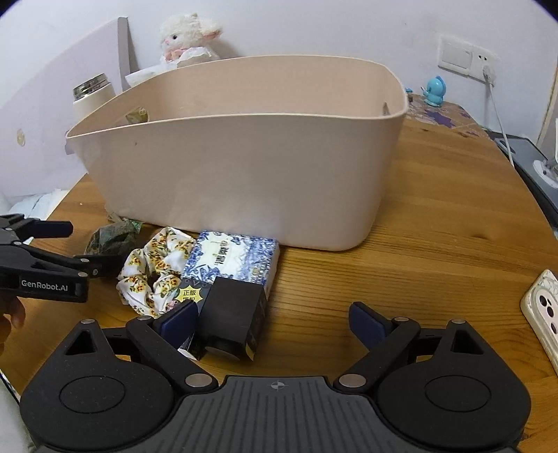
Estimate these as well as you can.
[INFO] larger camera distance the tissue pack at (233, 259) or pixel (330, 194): the tissue pack at (233, 259)
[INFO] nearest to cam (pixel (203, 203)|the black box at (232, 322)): the black box at (232, 322)
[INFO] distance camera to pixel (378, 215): 23 cm
